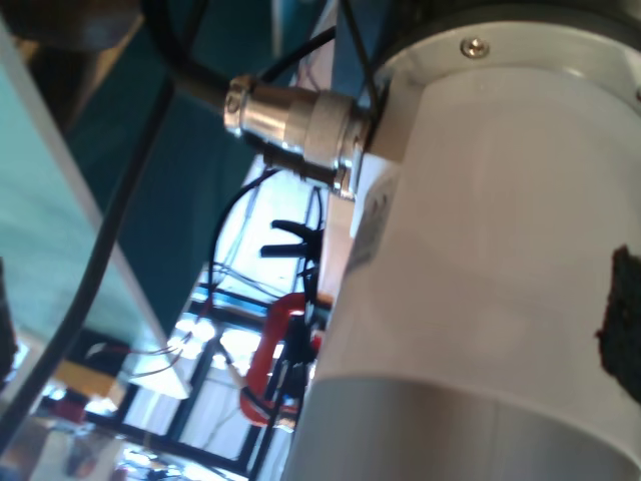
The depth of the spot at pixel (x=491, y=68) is 19.5 cm.
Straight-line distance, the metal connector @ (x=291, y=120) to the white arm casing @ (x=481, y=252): 8.0 cm.
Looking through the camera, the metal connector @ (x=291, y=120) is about 21.0 cm away.
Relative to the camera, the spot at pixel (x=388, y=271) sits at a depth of 18.6 cm.
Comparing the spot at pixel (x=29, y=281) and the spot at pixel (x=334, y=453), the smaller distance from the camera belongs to the spot at pixel (x=334, y=453).
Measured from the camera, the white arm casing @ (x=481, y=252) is 17.3 cm away.
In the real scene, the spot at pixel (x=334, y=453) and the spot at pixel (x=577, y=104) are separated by 12.0 cm, point to point.
